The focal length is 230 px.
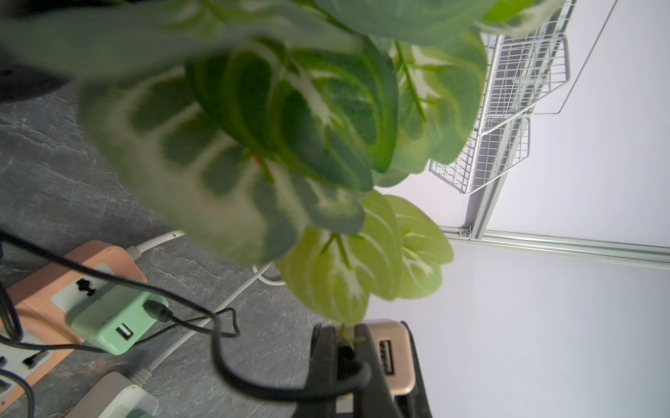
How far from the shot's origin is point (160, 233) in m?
0.247

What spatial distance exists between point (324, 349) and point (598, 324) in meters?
0.829

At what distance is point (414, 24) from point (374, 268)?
6.5cm

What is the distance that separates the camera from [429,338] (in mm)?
656

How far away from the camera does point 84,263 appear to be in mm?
173

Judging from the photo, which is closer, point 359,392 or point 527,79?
point 359,392

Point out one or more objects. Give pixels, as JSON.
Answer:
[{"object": "black cable", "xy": [254, 389]}]

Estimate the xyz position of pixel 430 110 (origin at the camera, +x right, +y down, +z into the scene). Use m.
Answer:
(0.032, -0.031, 0.081)

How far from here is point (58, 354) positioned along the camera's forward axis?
0.163 meters

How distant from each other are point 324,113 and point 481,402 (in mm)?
767

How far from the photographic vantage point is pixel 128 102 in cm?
4.5

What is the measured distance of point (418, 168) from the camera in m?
0.083

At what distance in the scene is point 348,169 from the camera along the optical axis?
5.9 cm

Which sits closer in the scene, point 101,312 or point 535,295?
point 101,312

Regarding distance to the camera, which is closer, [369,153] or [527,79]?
[369,153]

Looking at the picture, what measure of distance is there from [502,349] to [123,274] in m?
0.773

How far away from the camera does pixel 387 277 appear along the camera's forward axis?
0.209ft

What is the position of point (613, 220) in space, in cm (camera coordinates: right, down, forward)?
(64.2, 3.1, 54.5)
